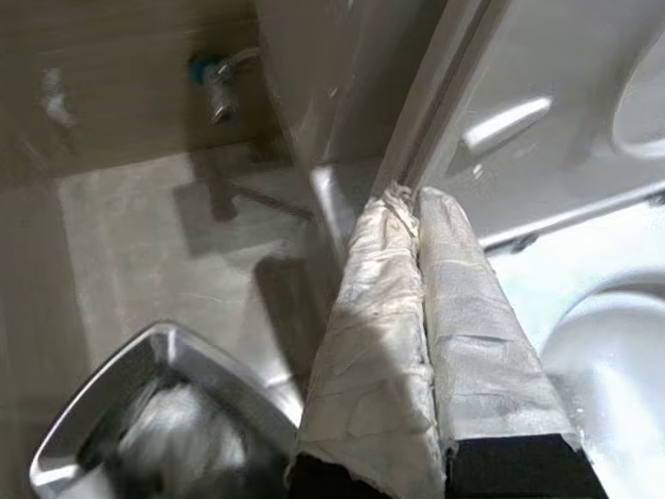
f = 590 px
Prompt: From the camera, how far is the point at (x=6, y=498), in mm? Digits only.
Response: 437

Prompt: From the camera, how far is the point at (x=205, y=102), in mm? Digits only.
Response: 775

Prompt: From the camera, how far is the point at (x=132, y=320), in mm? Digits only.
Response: 802

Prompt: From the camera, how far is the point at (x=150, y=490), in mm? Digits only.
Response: 542

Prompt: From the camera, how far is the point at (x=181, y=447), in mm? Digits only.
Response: 573

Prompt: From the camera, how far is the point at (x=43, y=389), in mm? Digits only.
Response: 568

